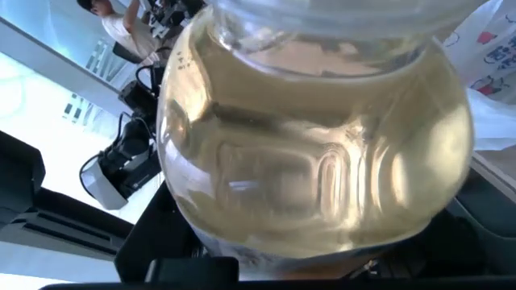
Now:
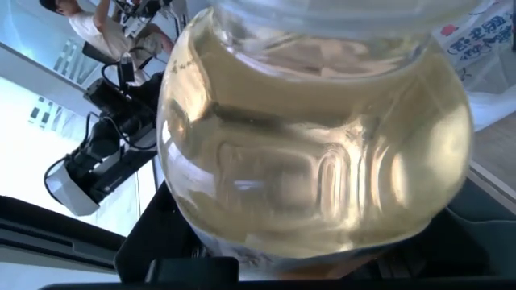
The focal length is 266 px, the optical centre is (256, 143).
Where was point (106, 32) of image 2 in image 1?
[135, 33]
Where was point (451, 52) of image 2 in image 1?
[487, 61]
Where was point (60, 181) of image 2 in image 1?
[94, 176]
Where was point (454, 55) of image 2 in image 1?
[490, 65]
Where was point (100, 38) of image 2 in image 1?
[129, 38]
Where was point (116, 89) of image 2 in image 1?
[148, 91]
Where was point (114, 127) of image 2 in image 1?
[145, 127]
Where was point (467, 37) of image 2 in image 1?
[506, 46]
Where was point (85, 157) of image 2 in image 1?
[117, 155]
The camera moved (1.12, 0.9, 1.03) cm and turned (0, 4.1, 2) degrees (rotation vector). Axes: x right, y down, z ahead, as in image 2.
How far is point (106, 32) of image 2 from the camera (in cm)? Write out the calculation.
Match in image 1: (135, 33)
Lens distortion: small
Corrected for the turn = (135, 33) rotated by (0, -4.1, -2) degrees = (107, 34)
Disparity in y = 34 − 32 = 2 px, too small to triangulate
Estimated depth ≈ 331.7 cm
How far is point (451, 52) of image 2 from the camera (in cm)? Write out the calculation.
Match in image 1: (487, 61)
Lens distortion: small
Corrected for the turn = (487, 61) rotated by (0, -4.1, -2) degrees = (453, 58)
Disparity in y = 58 − 52 = 6 px, too small to triangulate
Estimated depth ≈ 48.5 cm
